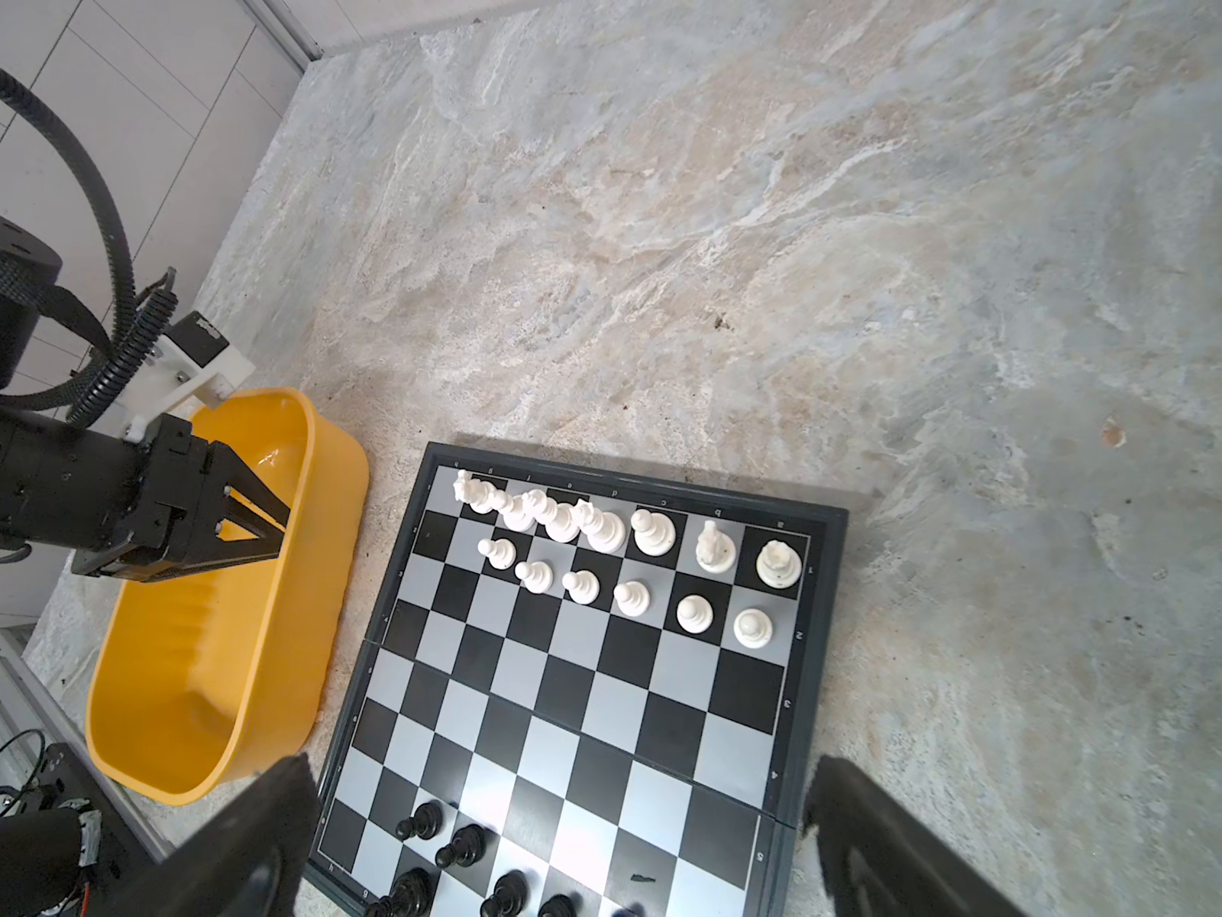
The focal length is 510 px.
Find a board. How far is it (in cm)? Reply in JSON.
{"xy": [589, 675], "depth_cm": 25.8}
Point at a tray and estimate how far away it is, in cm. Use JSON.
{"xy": [209, 698], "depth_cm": 39.0}
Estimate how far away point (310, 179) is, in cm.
55.8
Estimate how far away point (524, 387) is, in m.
0.353
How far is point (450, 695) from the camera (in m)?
0.287
